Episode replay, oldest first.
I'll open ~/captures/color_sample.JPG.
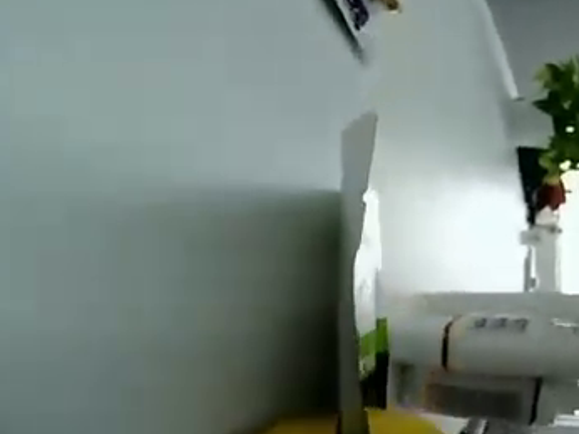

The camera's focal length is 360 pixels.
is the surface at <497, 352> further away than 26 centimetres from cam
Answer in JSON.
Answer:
{"answer": false}
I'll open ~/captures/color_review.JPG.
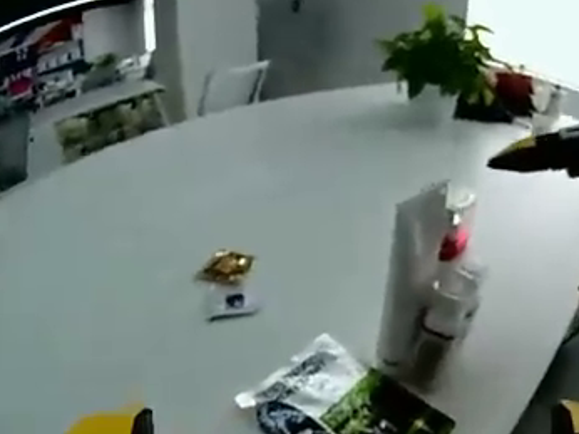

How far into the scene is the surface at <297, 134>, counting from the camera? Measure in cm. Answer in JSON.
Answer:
{"answer_cm": 91.3}
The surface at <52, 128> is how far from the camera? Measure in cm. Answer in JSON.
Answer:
{"answer_cm": 178.9}
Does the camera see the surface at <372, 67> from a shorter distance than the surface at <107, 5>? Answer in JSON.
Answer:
{"answer": true}
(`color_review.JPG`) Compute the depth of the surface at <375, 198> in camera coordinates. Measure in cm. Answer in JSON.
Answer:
{"answer_cm": 59.0}
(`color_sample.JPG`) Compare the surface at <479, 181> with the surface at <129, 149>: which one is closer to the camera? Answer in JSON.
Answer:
{"answer": "surface at <129, 149>"}
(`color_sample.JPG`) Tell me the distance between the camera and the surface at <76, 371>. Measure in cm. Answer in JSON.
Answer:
{"answer_cm": 6.5}
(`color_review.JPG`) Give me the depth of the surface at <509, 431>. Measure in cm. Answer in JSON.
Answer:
{"answer_cm": 22.0}
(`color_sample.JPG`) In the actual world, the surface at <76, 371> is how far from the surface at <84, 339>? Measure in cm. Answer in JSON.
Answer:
{"answer_cm": 0.8}
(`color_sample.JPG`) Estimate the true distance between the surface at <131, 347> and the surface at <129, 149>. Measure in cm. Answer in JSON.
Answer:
{"answer_cm": 4.8}
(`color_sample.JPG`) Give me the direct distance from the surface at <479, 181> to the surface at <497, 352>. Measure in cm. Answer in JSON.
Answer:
{"answer_cm": 30.0}
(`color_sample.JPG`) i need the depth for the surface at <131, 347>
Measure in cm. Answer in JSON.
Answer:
{"answer_cm": 7.7}
